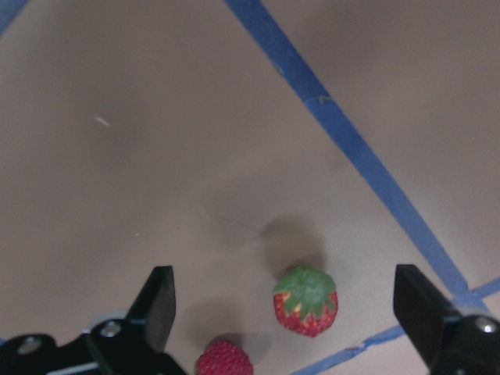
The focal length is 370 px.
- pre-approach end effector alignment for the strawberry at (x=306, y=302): 0.5 inches right and 0.7 inches down
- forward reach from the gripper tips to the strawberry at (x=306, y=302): 0.3 inches
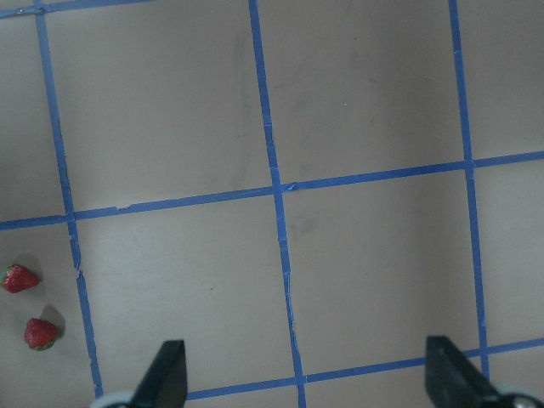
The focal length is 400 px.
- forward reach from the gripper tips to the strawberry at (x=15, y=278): 10.7 inches
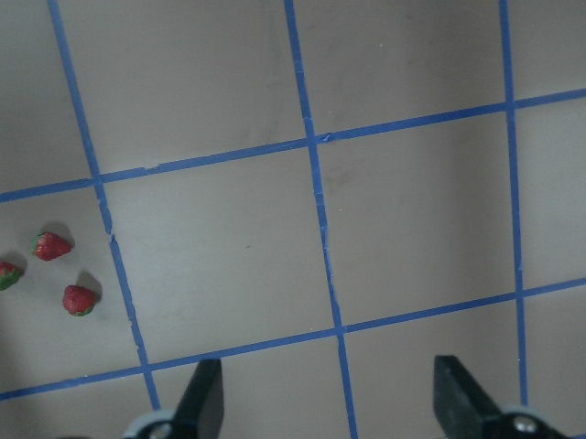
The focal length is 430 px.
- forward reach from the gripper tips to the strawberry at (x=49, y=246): 11.9 inches
